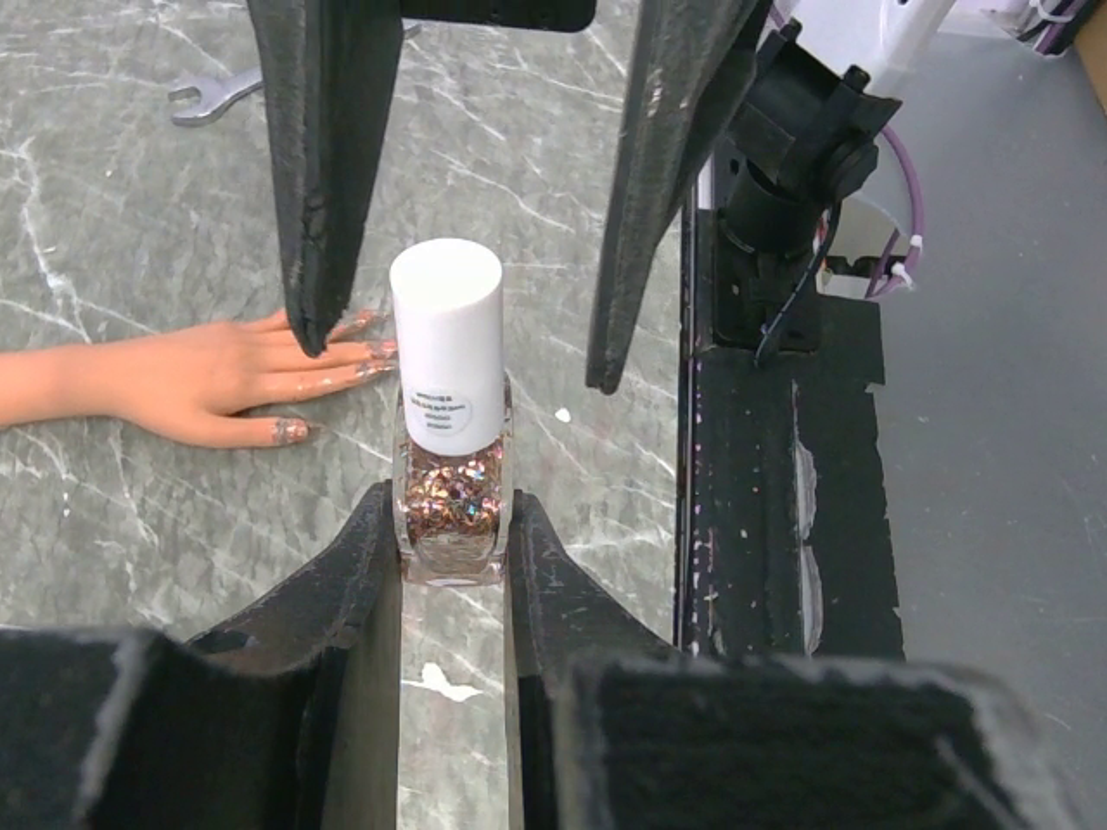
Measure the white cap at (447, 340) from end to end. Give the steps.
Actual size ≈ 3.4 cm
Edge pixels: (444, 239), (451, 455)
Size in the image = √((451 - 444)² + (455 - 239)²) = 216 px
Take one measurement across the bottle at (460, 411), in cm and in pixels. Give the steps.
Actual size ≈ 1.8 cm
Edge pixels: (397, 413), (511, 411)
Size in the image = √((511 - 397)² + (413 - 411)²) = 114 px
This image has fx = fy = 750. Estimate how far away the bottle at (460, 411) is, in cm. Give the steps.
Distance = focal length · actual size / size in the image = 750 · 1.8 / 114 = 11.8 cm
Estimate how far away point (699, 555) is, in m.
0.43
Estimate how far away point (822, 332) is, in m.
0.50
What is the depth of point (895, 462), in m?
0.46
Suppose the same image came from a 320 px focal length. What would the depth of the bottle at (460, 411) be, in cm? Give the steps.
Distance = focal length · actual size / size in the image = 320 · 1.8 / 114 = 5.1 cm
